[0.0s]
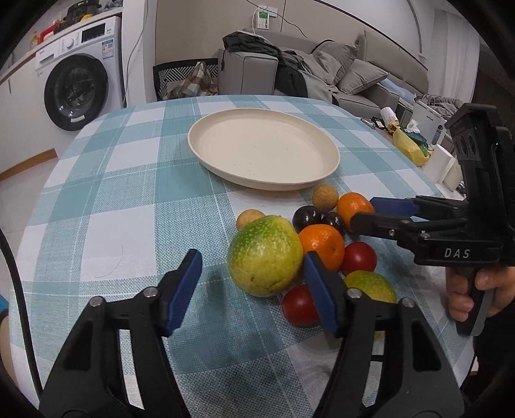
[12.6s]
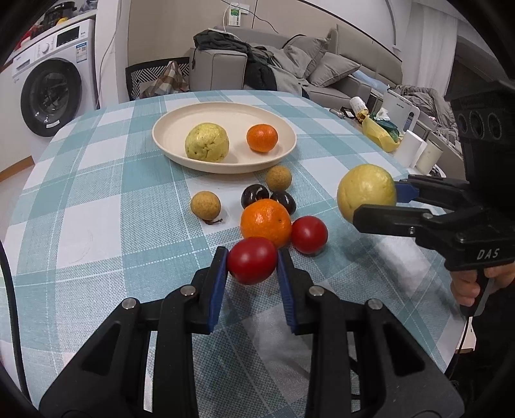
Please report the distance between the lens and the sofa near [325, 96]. Roughly 116.7 centimetres
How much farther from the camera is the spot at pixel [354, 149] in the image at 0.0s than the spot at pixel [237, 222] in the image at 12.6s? 13.8 centimetres
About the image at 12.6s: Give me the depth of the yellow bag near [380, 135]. Roughly 55.5 centimetres
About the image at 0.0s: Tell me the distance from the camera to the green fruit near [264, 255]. Roughly 10.4 centimetres
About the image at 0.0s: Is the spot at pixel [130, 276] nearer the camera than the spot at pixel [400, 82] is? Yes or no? Yes
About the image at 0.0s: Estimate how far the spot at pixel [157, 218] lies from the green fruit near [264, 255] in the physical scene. Roughly 11.3 centimetres
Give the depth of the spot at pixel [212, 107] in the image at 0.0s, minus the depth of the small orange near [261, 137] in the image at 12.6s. 14.0 centimetres
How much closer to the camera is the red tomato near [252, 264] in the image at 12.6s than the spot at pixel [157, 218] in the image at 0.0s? 6.2 centimetres
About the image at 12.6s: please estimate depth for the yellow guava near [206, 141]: Roughly 18.4 centimetres
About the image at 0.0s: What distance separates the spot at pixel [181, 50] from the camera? Roughly 114.3 centimetres
